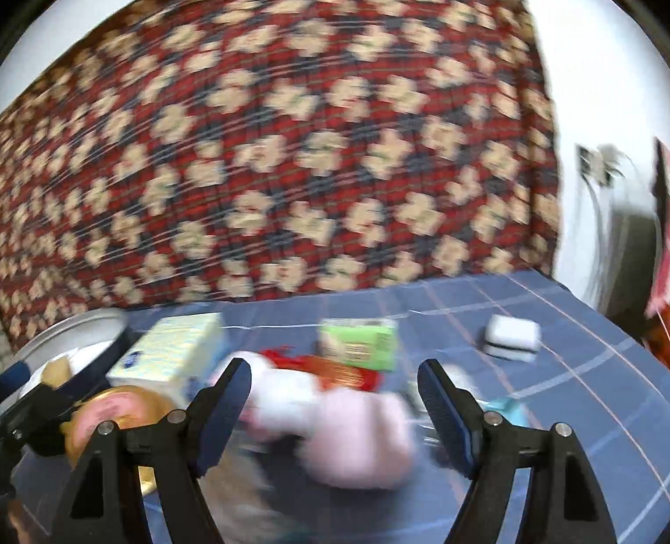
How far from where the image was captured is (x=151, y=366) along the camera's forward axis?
194 mm

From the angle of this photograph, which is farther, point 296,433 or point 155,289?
point 155,289

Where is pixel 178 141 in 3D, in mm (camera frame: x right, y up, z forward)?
(-250, 216, 345)

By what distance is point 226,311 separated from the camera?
1.377 ft

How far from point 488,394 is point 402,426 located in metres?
0.109

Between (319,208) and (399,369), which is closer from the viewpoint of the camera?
(399,369)

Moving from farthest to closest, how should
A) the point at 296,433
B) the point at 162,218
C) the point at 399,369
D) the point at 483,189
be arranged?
the point at 483,189 > the point at 162,218 > the point at 399,369 > the point at 296,433

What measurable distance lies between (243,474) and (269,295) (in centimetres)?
34.3

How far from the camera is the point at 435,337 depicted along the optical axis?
0.986 feet

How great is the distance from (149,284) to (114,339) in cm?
24.2

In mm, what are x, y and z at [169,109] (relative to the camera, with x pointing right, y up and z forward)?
(-270, 275, 323)

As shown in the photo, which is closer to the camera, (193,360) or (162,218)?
(193,360)

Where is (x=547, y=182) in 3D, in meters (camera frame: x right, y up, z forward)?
(0.414, 0.185, 0.385)

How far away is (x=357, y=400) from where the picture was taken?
15.6 centimetres

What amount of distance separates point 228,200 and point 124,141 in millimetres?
247

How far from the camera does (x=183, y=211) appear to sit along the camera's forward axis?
0.390 meters

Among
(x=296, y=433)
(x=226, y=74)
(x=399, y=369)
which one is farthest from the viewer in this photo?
(x=226, y=74)

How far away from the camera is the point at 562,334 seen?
0.250 metres

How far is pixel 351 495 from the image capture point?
5.11 inches

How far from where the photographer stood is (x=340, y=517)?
0.374 ft

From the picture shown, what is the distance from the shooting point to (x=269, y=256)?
443 mm

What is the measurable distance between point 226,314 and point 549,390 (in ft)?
1.469

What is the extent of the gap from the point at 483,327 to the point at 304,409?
261mm
